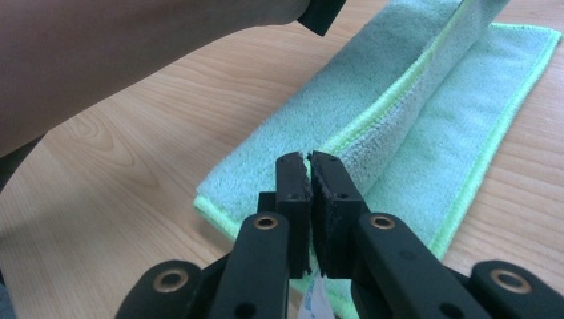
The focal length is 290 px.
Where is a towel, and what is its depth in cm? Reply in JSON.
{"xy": [406, 108], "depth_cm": 14.9}
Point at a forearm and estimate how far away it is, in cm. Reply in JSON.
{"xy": [83, 47], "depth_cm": 11.4}
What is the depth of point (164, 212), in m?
0.18
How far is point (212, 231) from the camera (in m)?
0.16
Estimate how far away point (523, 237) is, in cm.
12.3
